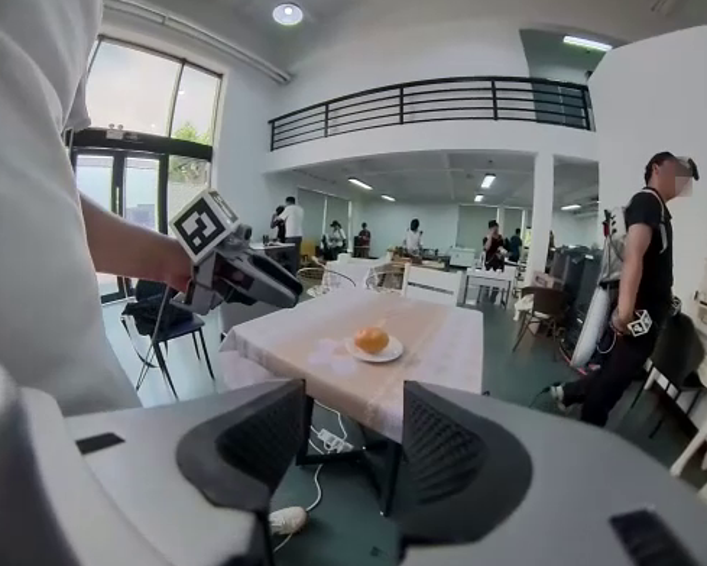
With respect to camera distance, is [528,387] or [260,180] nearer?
[528,387]

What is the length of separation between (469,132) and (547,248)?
1.936 meters

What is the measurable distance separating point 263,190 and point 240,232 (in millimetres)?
4994

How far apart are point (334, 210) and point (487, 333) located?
491.5cm

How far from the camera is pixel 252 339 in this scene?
58.2cm

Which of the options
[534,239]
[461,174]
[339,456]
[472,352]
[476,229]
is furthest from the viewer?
[476,229]

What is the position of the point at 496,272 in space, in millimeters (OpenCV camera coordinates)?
(2161, -146, 2951)

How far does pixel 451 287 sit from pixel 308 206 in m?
5.234

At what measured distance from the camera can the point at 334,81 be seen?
10.931 feet

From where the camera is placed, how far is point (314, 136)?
378.8cm

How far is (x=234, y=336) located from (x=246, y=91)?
5.324 m

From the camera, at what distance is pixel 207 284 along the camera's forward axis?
24.4cm

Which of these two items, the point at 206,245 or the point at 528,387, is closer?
the point at 206,245

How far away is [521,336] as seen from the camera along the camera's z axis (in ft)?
6.040

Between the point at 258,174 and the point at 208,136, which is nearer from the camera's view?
the point at 208,136

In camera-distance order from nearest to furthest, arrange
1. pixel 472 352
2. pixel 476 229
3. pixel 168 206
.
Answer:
1. pixel 472 352
2. pixel 168 206
3. pixel 476 229

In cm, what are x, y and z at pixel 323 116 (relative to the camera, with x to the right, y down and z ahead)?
(-60.0, -321.0, 360.0)

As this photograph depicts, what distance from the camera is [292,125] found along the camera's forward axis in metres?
3.931

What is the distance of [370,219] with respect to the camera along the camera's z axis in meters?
5.577

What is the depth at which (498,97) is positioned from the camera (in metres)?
2.229

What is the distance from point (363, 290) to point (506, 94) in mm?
3688

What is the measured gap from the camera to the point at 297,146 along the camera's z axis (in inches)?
151.82

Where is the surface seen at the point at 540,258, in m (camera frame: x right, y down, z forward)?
(2.521, -0.323, 2.410)
